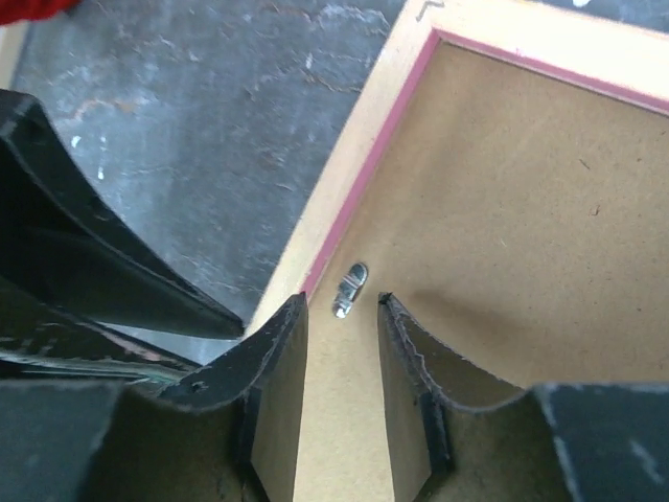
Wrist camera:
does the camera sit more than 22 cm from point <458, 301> no
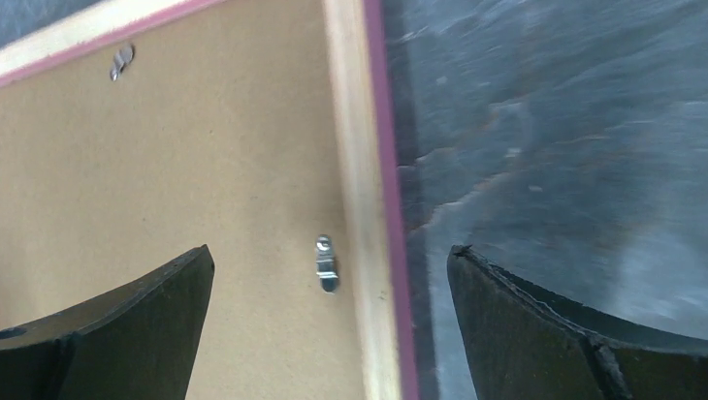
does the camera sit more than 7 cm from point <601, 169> yes
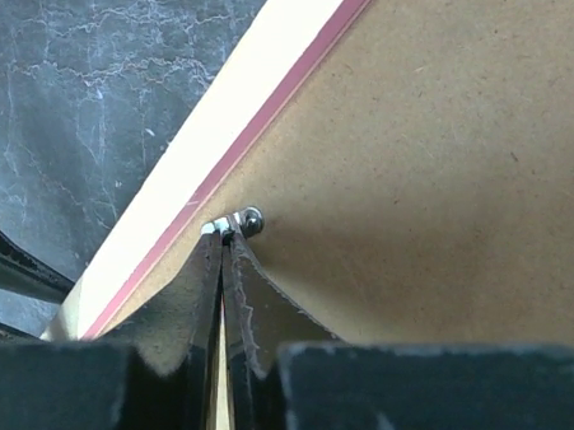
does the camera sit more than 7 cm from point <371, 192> yes
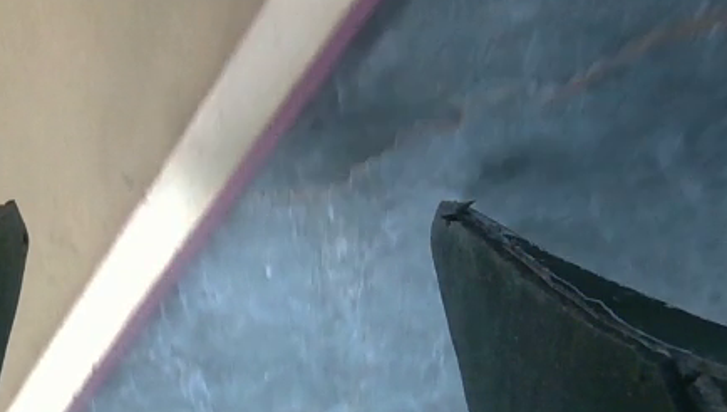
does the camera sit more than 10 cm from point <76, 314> yes
